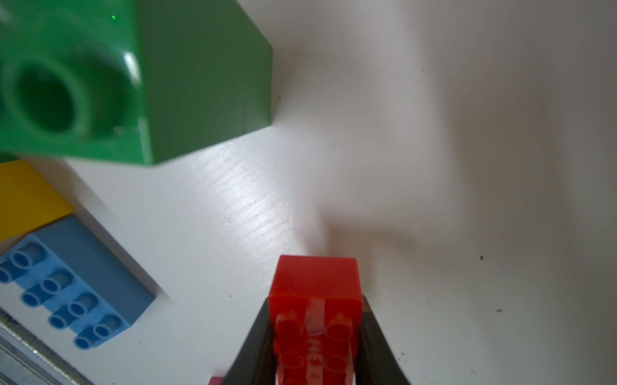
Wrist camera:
camera distance: the red lego brick at pixel (317, 286) less than point (491, 363)? True or false?
true
From where this photo was taken, how far away is point (105, 303)? Answer in metres.
Its depth is about 0.114m.
Depth order question: does point (387, 83) come after point (191, 345) going away from the camera? True or false?
false
how far apart point (355, 140) and the red lego brick at pixel (317, 286)
Answer in metres.
About 0.063m.
